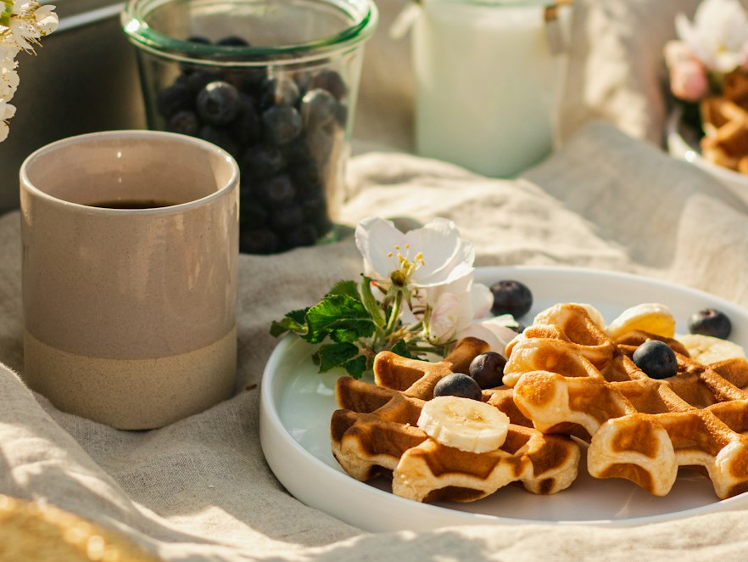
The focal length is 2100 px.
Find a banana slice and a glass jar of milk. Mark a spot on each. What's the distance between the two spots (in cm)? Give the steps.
Banana slice: pixel (464, 424), depth ≈ 70.8 cm
Glass jar of milk: pixel (488, 47), depth ≈ 96.8 cm
Offset across the image ≈ 15.3 cm
Depth offset = 96.8 - 70.8 = 26.0 cm
Straight-line distance = √(offset across the image² + depth offset²) = √(15.3² + 26.0²) = 30.2 cm
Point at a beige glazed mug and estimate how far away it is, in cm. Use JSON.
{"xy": [130, 276], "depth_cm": 74.5}
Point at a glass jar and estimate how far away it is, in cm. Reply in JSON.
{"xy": [259, 87], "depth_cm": 85.5}
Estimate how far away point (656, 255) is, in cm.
91.0
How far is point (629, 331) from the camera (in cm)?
78.8
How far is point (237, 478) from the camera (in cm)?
74.8
